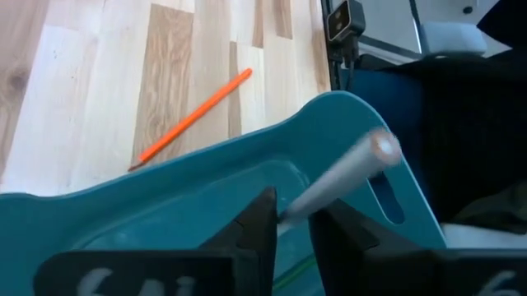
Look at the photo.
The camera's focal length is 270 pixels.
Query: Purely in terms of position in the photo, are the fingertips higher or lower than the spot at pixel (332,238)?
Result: Higher
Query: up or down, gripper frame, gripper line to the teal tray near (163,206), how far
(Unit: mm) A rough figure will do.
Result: Down: 79 mm
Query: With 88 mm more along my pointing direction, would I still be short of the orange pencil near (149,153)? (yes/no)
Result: Yes
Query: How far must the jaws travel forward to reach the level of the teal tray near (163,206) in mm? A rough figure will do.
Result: About 119 mm
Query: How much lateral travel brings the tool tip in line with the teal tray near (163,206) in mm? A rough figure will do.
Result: Left: 106 mm
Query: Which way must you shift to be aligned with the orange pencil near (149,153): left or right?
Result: Left
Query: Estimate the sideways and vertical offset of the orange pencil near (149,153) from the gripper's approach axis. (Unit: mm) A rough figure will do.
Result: Left: 122 mm / down: 33 mm
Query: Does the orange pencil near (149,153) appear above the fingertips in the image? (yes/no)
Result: Yes
